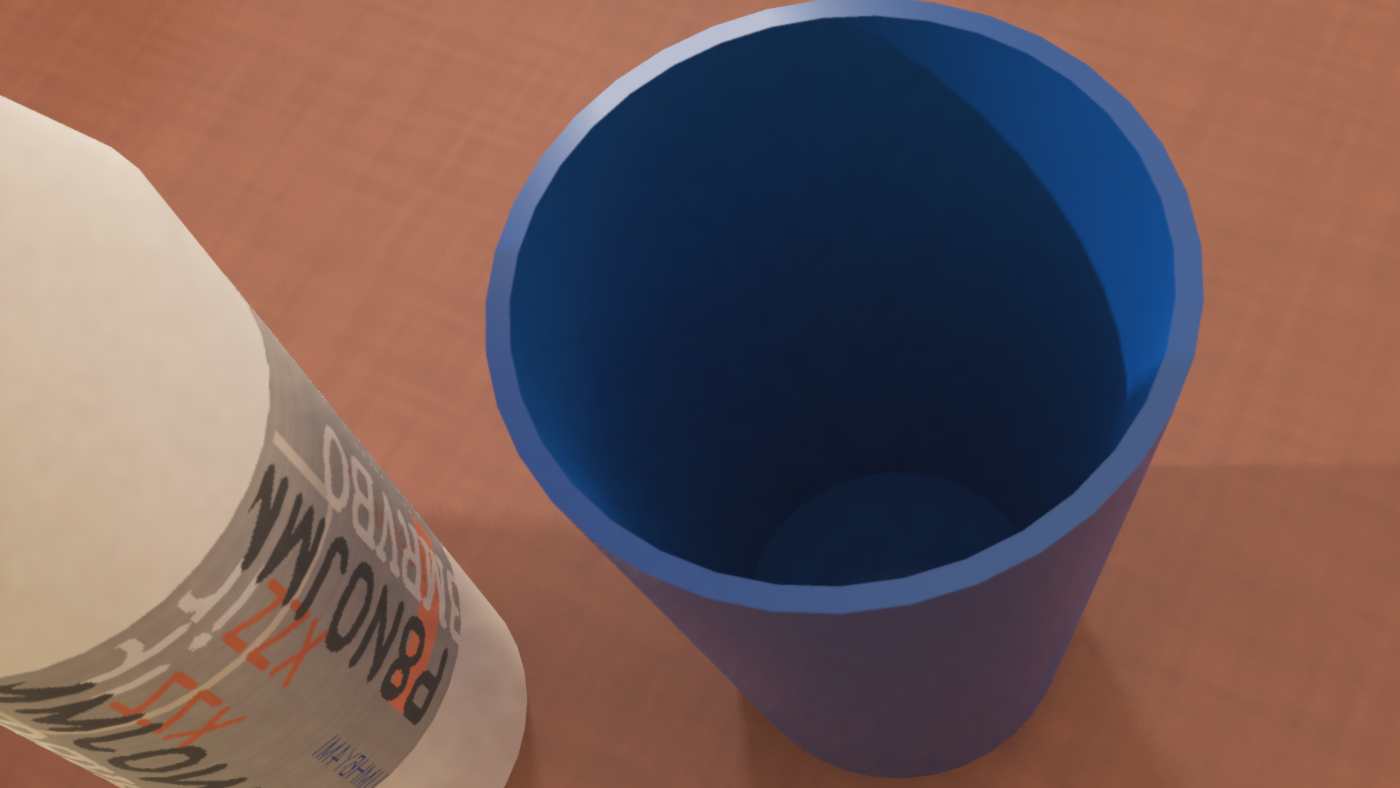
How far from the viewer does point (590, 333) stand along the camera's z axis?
0.714 ft

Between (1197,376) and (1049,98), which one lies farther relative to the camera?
(1197,376)

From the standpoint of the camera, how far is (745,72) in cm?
21.1

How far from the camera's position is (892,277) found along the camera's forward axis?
248 millimetres

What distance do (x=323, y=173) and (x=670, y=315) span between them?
0.15 metres

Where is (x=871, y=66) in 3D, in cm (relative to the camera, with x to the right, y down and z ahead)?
(2.2, -4.3, 21.2)

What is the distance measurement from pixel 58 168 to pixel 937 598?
0.327 feet

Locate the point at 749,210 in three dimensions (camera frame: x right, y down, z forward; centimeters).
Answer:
(0.7, -2.6, 23.2)

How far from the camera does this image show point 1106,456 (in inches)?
8.71

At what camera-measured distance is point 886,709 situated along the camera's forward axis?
21.7cm

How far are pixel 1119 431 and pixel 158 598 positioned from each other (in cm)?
12.1

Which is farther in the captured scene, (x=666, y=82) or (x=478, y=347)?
(x=478, y=347)

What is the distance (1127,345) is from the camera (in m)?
0.21

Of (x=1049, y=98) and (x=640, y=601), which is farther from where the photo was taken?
(x=640, y=601)

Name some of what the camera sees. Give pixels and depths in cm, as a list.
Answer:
- cup (853,357): 26.6 cm

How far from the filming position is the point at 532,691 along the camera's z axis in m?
0.29

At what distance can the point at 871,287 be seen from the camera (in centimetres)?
25.0

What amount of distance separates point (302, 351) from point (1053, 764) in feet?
0.56
